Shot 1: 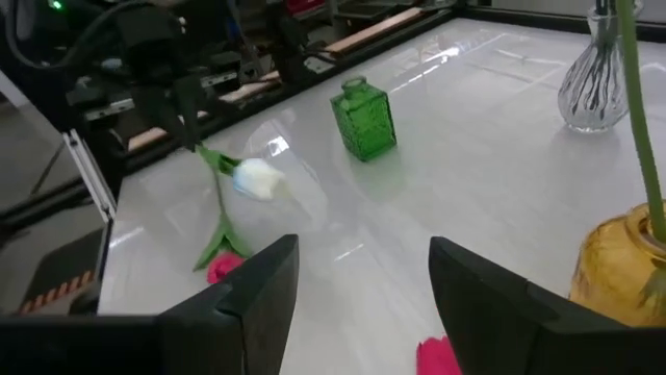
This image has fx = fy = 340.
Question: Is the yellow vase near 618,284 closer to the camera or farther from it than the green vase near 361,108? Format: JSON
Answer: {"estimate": "closer"}

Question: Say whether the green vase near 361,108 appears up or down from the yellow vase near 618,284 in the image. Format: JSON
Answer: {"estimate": "up"}

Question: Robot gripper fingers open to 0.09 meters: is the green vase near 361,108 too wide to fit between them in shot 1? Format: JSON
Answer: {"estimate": false}

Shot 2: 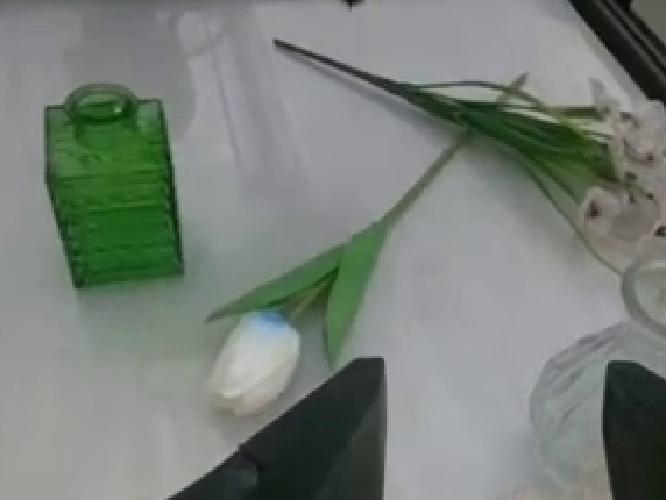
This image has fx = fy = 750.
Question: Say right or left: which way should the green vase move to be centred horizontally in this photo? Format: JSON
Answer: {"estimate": "right"}

